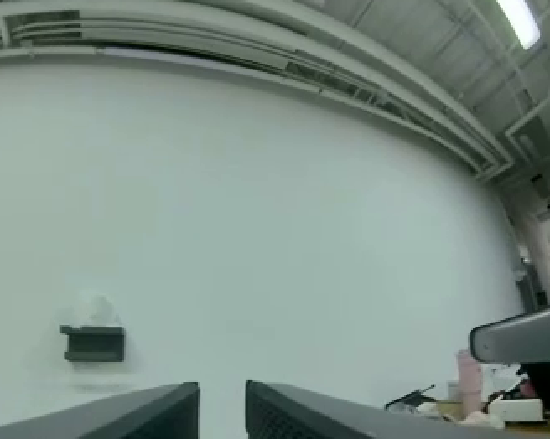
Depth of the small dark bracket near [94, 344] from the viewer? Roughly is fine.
55 centimetres
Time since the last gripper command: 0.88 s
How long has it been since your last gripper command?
0.88 s
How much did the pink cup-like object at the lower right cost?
I can't tell its price from a photo.
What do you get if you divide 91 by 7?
13
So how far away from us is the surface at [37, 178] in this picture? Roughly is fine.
71 centimetres
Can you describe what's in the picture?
Your gripper's fingers point towards a large white wall with a small dark object on it, with pipes and a bright light overhead and a cluttered surface at the lower right.
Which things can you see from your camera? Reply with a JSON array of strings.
["white wall", "dark bracket-like object on the wall", "pipes", "ceiling light", "gripper fingers", "pink cup-like object", "cluttered surface"]
